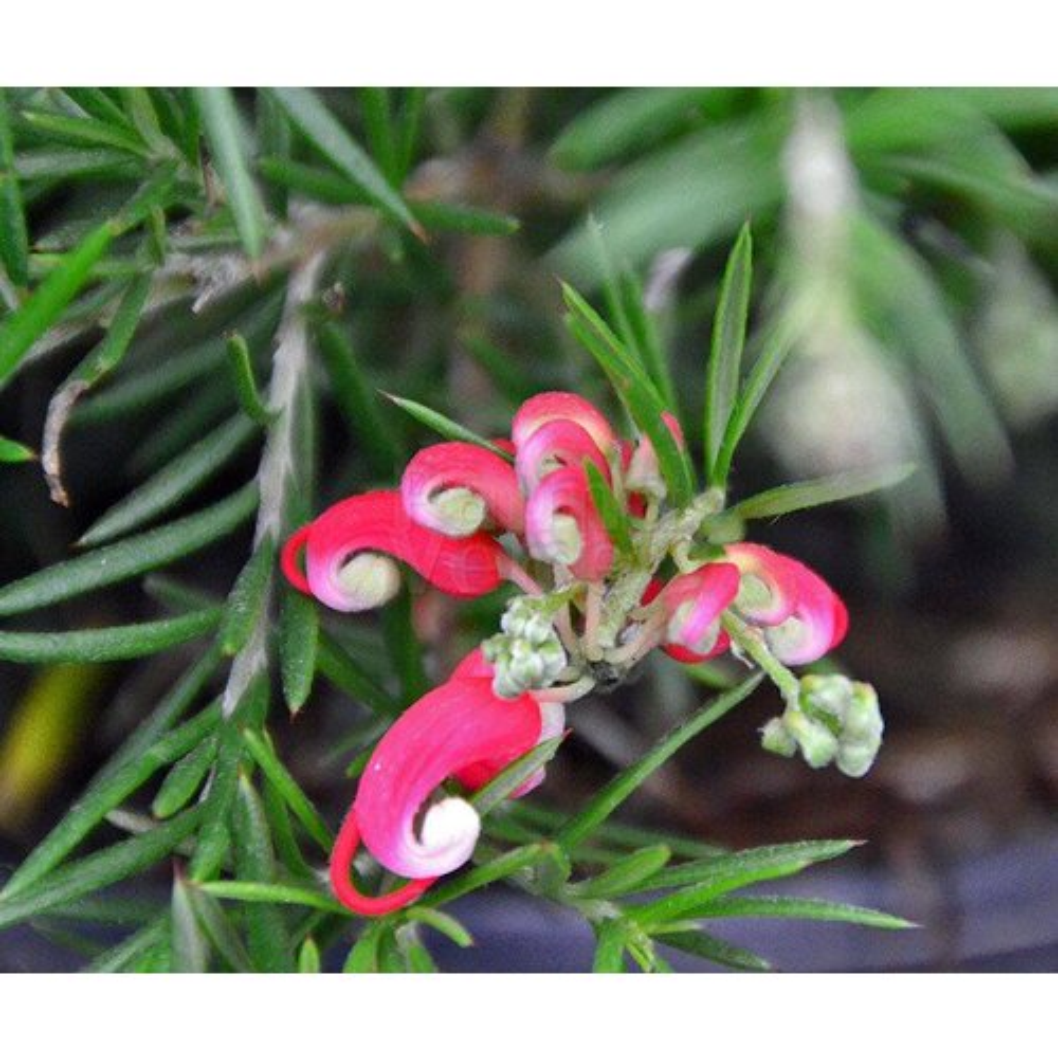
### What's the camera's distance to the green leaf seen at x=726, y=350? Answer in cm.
~16 centimetres

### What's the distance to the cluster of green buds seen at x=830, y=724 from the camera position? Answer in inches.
~6 inches

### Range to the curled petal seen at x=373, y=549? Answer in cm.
~17 centimetres

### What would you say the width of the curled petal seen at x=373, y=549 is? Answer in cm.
~1 centimetre

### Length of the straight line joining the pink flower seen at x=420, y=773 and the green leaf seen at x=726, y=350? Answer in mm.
~38 millimetres

